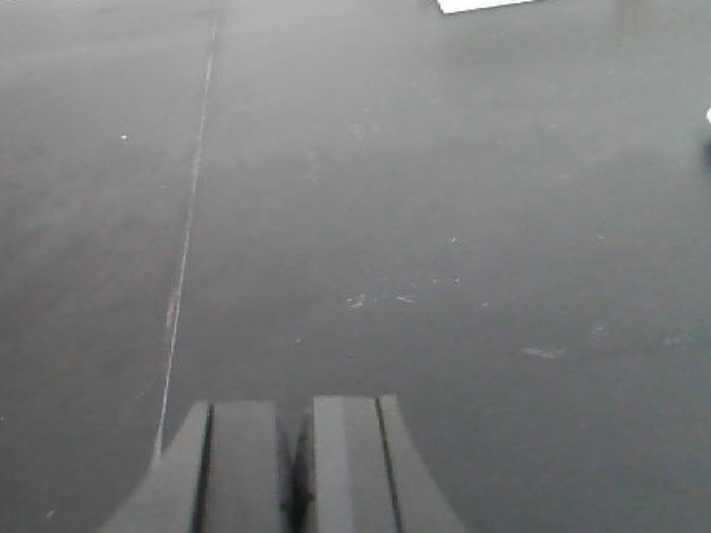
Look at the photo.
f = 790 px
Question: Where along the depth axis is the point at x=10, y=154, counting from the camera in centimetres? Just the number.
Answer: 48.0

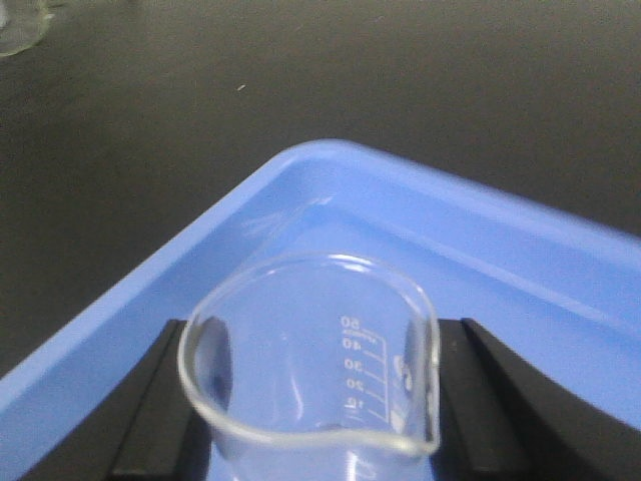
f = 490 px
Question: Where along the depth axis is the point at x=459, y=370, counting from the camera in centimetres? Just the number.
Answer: 9.6

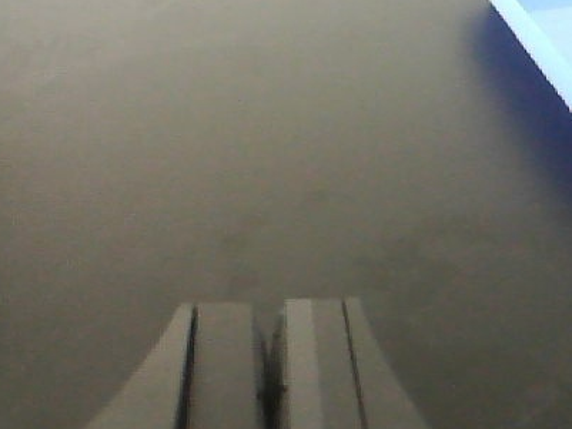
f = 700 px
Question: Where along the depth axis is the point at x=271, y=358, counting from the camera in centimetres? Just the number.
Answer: 9.9

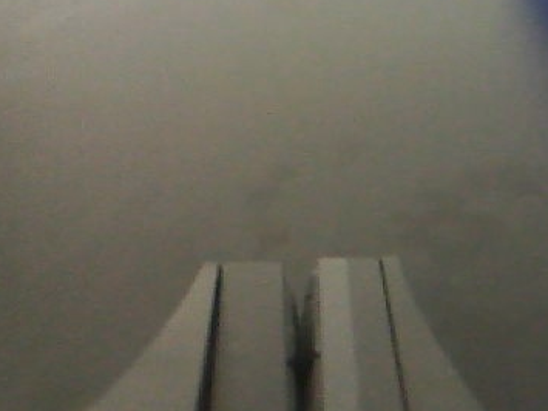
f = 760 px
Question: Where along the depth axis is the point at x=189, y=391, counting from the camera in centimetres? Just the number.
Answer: 8.4

